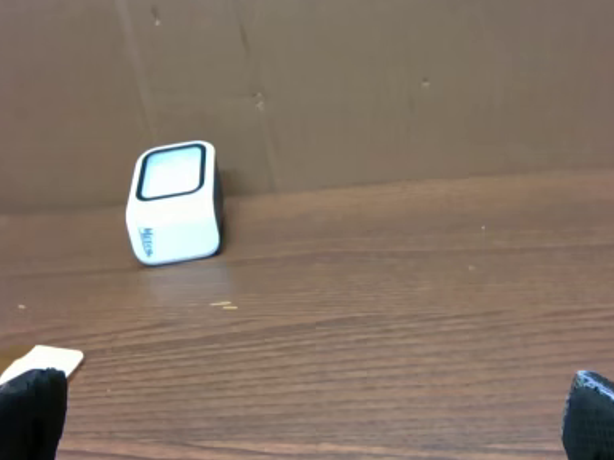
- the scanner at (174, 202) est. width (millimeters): 93
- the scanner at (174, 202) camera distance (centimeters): 51.6
